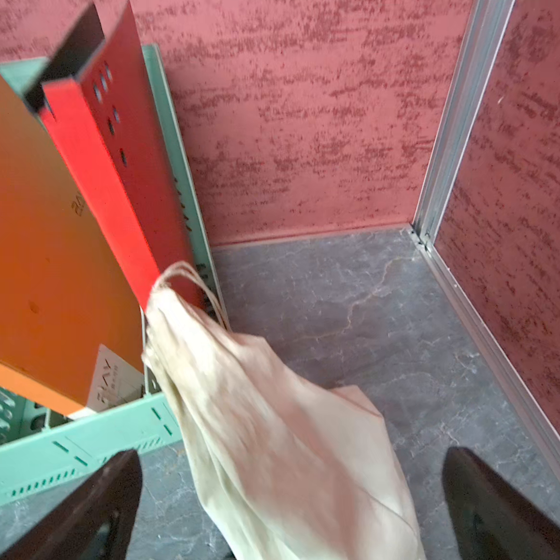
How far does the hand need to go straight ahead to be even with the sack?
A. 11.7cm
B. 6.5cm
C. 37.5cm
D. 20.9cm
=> B
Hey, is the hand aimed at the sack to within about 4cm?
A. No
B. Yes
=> A
